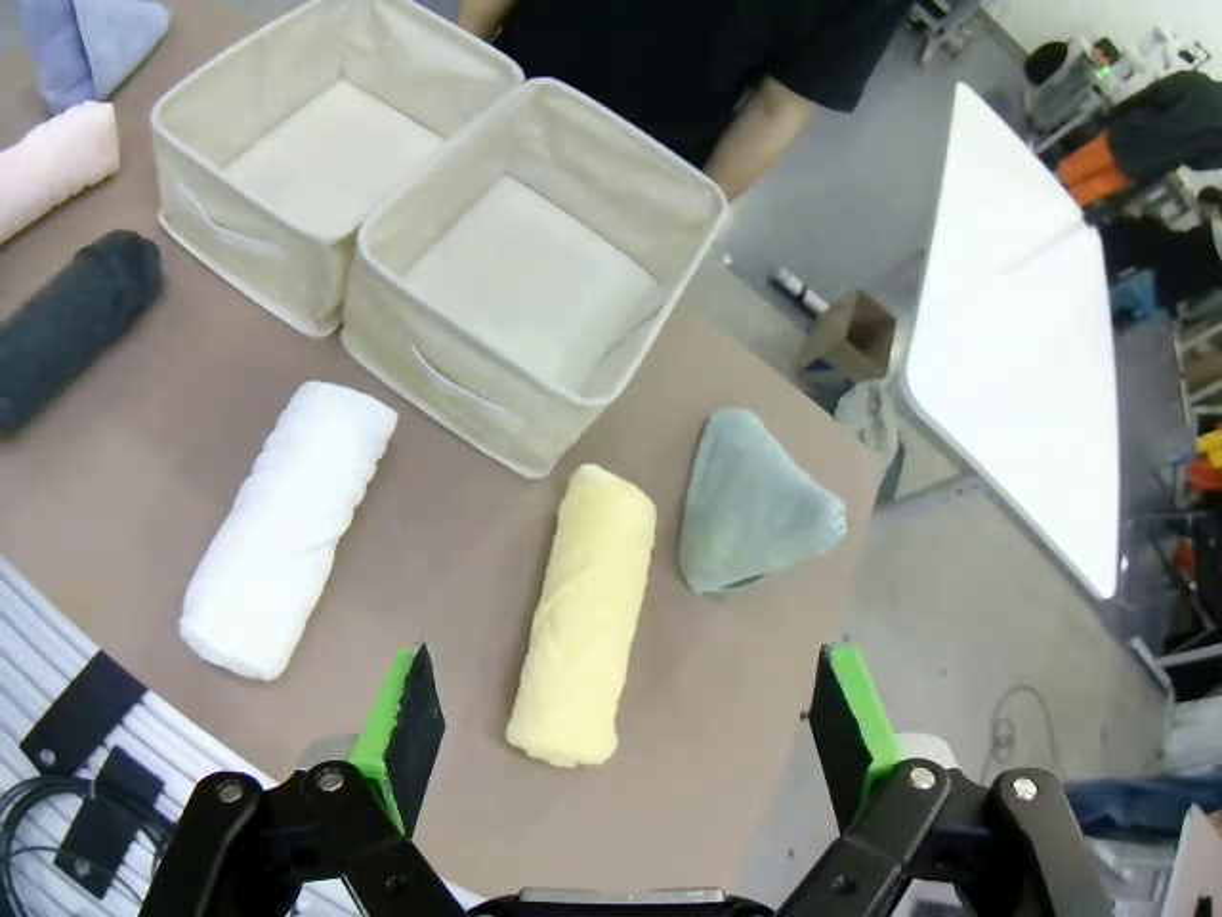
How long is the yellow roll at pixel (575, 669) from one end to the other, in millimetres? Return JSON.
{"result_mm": 220}
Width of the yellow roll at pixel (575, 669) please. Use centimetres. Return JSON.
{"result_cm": 7.4}
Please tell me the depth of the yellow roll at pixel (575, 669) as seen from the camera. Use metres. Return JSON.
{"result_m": 0.481}
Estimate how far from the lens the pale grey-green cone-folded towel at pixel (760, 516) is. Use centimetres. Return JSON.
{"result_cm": 52.2}
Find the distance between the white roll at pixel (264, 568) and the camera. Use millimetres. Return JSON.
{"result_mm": 416}
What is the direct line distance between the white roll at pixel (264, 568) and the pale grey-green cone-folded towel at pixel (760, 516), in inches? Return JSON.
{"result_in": 14.2}
